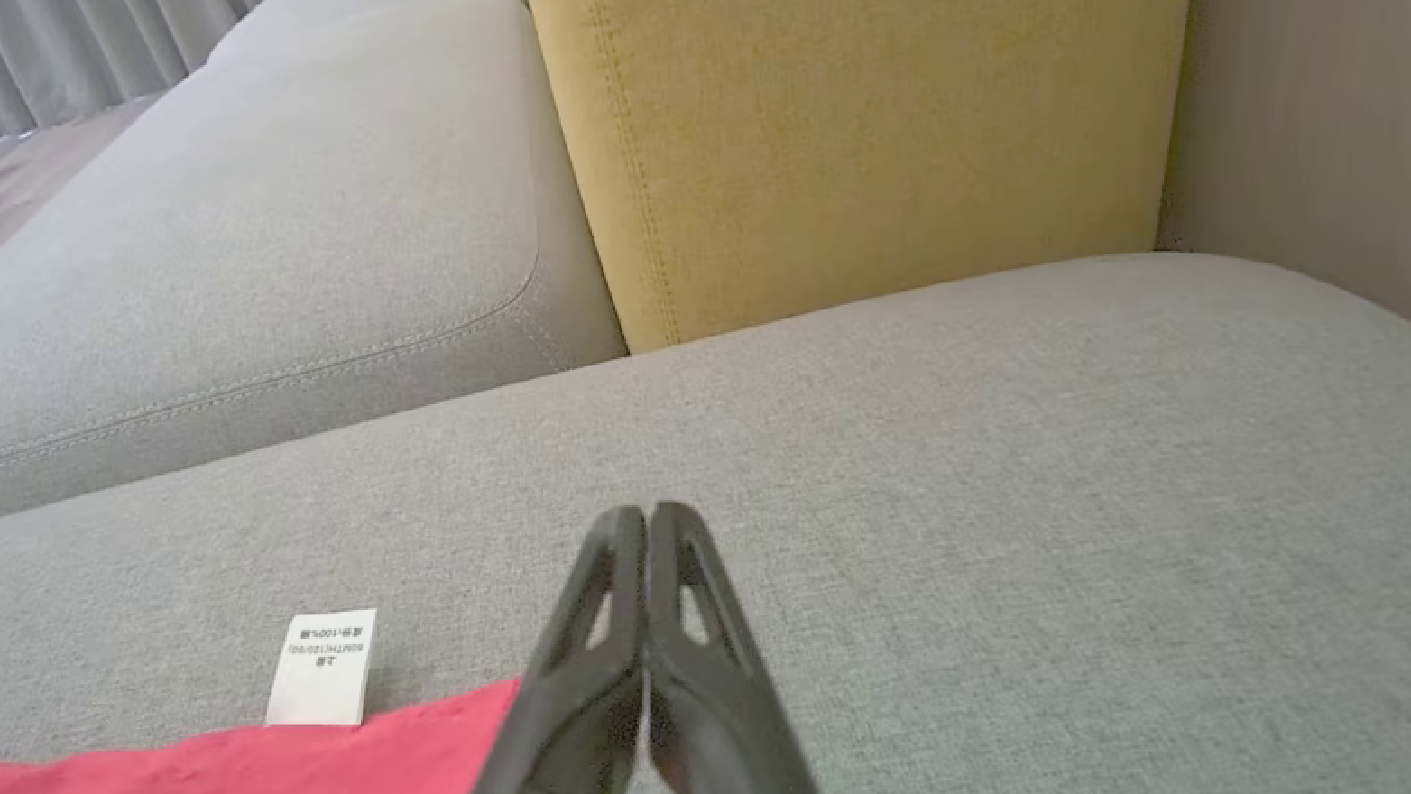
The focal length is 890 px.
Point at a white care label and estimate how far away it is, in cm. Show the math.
Location: (327, 637)
Opposite edges: (312, 725), (328, 614)
Size in pixels = √((328 - 312)² + (725 - 614)²) = 112 px
Physical size ≈ 3.0 cm
Distance from the camera = focal length × physical size / size in pixels = 890 × 3.0 / 112 = 23.8 cm
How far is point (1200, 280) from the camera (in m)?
0.355
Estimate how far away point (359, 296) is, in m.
0.546
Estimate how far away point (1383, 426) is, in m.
0.262
